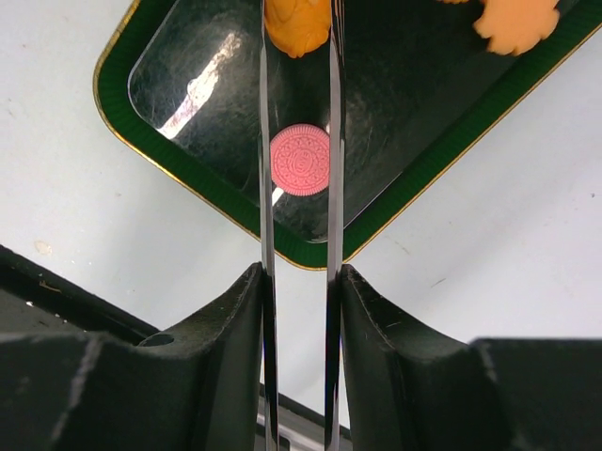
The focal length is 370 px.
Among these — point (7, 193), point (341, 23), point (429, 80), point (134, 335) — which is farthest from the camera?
point (134, 335)

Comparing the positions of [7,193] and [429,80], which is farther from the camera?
[7,193]

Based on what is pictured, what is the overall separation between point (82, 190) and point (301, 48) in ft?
0.56

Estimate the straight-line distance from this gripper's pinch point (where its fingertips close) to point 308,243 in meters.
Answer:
0.11

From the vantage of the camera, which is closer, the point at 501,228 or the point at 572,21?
the point at 572,21

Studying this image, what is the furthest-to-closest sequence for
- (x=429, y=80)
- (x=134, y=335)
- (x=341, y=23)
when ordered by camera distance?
(x=134, y=335) → (x=429, y=80) → (x=341, y=23)

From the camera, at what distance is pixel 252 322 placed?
3.40 inches

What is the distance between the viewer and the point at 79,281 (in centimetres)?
27.1

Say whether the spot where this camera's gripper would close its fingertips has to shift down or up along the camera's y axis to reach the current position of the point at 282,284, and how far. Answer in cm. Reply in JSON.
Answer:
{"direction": "down", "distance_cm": 2.6}

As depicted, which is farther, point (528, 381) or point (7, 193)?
point (7, 193)

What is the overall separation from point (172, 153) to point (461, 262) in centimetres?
21.6

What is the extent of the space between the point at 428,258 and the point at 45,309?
29.4 cm

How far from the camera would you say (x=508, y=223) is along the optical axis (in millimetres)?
261

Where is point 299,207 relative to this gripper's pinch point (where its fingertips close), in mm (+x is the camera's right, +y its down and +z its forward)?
(-3, -31, 97)

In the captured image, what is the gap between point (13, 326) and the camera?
0.927ft

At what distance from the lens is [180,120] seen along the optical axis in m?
0.22

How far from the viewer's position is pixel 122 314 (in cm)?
29.1

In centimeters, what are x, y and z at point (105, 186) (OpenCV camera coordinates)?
(-13.1, -2.7, 23.9)

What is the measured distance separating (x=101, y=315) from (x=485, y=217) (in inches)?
11.98

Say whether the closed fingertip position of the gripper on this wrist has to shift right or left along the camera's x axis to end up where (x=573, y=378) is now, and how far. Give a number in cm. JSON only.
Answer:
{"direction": "right", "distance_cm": 2.4}

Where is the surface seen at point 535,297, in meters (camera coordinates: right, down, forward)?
(0.185, 0.056, 0.293)

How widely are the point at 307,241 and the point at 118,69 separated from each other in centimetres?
15.3

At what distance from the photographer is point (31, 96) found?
213 mm

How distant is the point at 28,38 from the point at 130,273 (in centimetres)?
15.7

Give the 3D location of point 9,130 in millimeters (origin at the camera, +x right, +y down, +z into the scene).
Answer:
(-179, -59, 221)

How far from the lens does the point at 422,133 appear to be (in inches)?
8.94

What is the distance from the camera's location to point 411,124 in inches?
8.83
